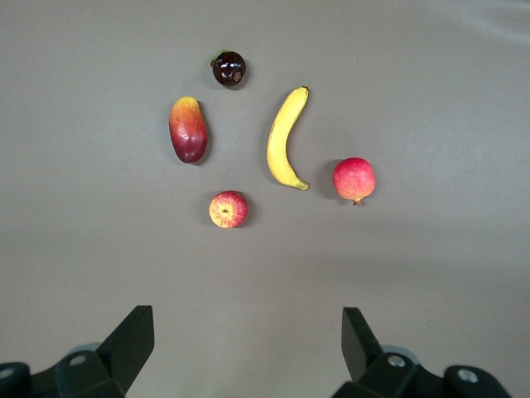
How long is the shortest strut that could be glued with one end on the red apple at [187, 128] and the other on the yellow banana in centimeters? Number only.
11.1
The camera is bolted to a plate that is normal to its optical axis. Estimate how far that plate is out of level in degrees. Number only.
6
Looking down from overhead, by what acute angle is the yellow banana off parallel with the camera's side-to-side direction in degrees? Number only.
89
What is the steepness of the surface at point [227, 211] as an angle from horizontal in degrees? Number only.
3
